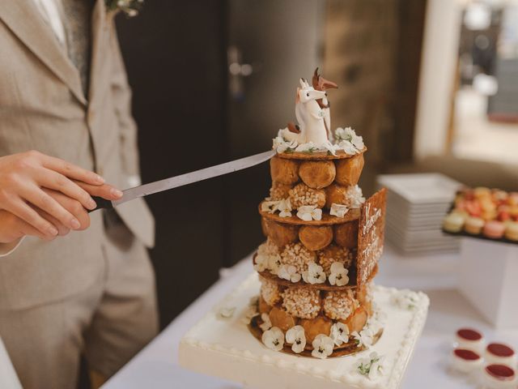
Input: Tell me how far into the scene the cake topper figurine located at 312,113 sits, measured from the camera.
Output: 94.6 centimetres
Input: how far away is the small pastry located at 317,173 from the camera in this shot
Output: 93.2 centimetres
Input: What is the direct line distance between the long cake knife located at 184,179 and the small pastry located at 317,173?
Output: 16.5 centimetres
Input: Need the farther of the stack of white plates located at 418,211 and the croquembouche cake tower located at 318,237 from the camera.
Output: the stack of white plates
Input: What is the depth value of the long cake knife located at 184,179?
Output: 90.6 centimetres
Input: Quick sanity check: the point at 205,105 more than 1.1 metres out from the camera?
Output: yes
